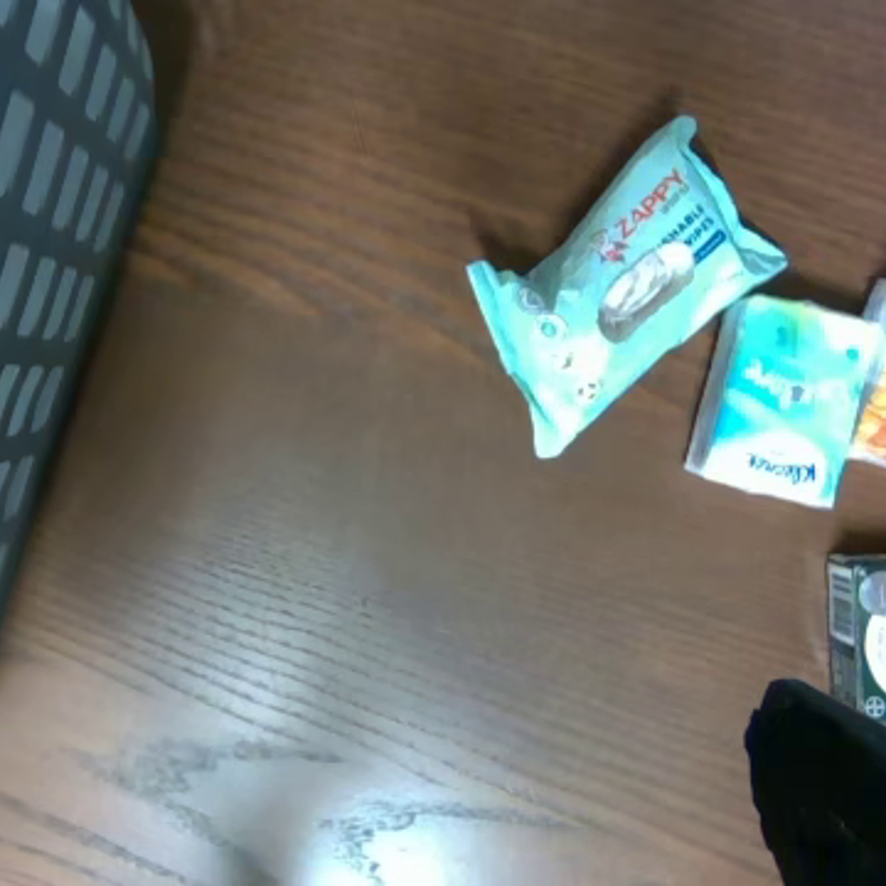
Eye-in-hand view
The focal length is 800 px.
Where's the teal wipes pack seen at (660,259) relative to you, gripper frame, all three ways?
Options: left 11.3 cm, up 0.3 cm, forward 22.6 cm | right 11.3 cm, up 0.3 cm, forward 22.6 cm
right 11.3 cm, up 0.3 cm, forward 22.6 cm
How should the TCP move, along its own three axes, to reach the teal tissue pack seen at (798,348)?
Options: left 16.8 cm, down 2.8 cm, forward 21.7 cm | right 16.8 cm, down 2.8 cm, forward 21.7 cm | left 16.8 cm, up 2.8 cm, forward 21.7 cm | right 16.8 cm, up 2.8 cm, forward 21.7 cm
right 16.8 cm, down 2.8 cm, forward 21.7 cm
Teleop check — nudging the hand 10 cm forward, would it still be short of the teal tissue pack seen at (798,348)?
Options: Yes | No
Yes
